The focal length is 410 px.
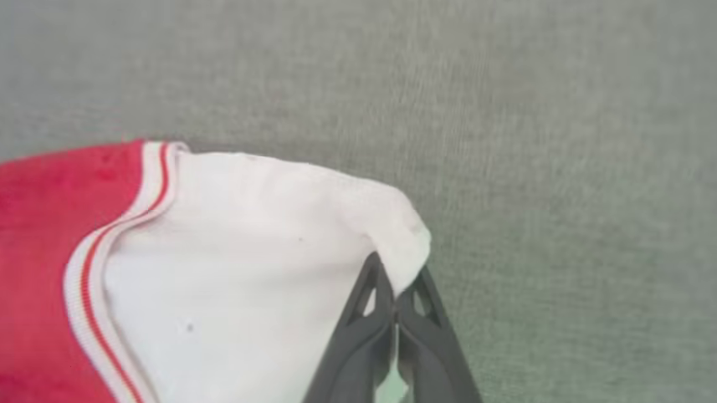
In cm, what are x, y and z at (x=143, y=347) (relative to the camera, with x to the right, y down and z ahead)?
(-7.2, 4.9, 14.5)

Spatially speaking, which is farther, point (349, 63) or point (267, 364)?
point (349, 63)

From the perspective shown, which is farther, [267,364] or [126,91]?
[126,91]

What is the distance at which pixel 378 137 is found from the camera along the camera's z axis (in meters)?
0.17

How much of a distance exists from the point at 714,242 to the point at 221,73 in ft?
0.68

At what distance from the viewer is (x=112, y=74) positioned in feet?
0.63

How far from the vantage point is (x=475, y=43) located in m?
0.17

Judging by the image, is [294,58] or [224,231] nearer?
[224,231]

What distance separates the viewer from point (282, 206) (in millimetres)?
144

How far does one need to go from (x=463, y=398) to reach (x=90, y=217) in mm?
150

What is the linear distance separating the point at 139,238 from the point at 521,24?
6.85 inches

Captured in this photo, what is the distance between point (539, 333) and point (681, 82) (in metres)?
0.12

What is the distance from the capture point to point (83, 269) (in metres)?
0.15

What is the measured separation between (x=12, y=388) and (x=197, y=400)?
0.219 ft

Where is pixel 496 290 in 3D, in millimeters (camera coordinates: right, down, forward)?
(49, 32, 146)

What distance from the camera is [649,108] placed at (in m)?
0.15

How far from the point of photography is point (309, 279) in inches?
5.42

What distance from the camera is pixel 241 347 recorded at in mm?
140

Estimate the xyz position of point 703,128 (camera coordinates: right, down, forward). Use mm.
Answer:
(135, -28, 150)

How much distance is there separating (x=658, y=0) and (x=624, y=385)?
0.16 meters

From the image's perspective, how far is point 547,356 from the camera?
0.459 ft
